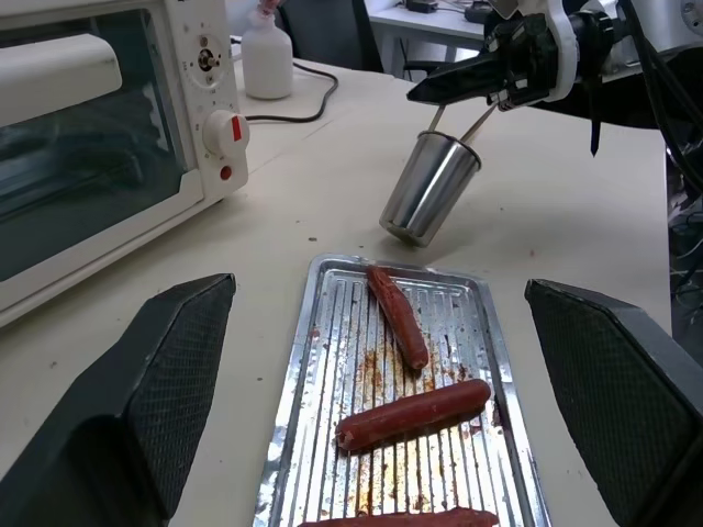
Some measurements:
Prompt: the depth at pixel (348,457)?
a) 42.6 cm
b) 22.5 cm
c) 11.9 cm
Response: b

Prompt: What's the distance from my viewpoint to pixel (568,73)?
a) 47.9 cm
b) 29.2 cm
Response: b

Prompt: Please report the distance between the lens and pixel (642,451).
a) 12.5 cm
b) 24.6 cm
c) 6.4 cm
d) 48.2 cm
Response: c

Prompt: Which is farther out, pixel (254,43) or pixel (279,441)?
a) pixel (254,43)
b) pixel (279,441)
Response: a

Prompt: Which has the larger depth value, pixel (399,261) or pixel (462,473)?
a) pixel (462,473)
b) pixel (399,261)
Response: b

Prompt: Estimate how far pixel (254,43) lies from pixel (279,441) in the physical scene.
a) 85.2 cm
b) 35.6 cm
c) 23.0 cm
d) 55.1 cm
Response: d

